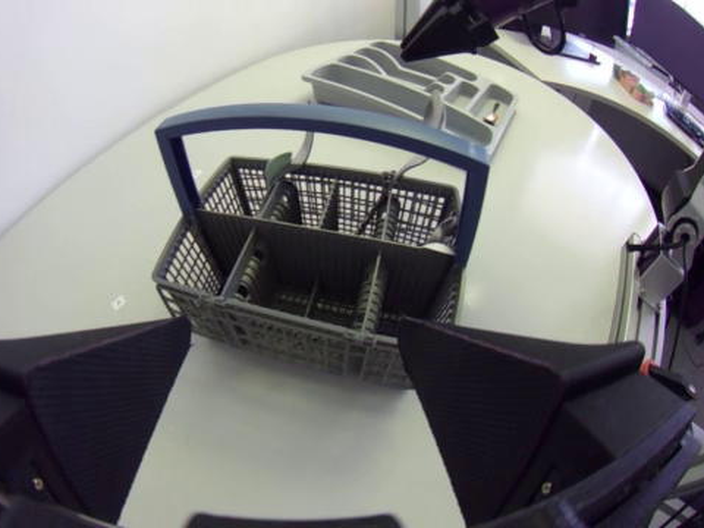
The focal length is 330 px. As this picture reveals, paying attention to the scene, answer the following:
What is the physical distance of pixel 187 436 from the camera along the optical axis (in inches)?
10.04

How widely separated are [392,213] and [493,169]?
287 millimetres

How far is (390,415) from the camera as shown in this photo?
0.922 feet

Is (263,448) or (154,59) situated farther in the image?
(154,59)

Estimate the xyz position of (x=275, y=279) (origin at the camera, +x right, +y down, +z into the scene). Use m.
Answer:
(-0.072, 0.015, 0.306)

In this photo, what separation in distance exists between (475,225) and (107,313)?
0.396 m

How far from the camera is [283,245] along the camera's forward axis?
270mm

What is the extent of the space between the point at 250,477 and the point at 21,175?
652 millimetres

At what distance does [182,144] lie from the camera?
20.1 cm

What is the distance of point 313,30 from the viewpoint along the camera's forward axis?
0.813m

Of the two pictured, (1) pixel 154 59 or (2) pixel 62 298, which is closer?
(2) pixel 62 298

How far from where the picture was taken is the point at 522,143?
20.67 inches

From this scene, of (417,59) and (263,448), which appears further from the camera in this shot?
(417,59)

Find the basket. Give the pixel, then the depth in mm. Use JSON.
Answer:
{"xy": [307, 279], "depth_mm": 304}

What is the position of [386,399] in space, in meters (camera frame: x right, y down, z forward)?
(0.035, 0.125, 0.289)

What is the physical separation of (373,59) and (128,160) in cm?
55.5

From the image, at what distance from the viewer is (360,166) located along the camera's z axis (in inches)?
18.46

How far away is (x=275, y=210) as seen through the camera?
288mm
